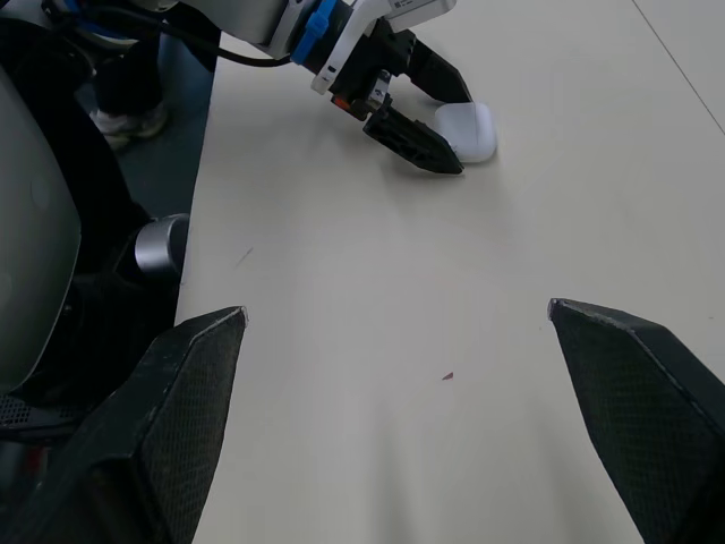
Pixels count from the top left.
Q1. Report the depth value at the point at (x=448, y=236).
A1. about 29.0 cm

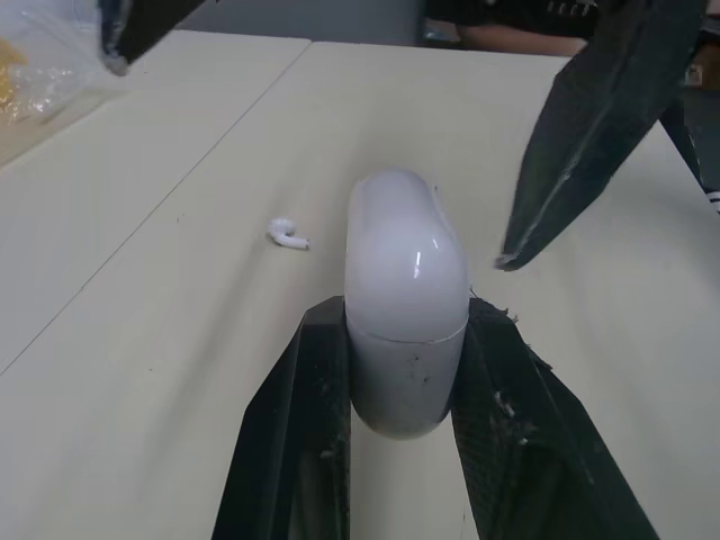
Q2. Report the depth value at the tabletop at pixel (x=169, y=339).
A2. about 22.5 cm

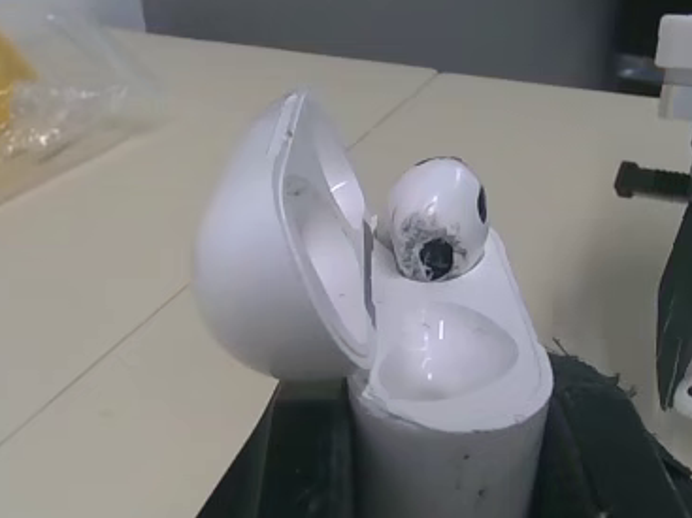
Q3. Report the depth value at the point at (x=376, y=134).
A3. about 50.9 cm

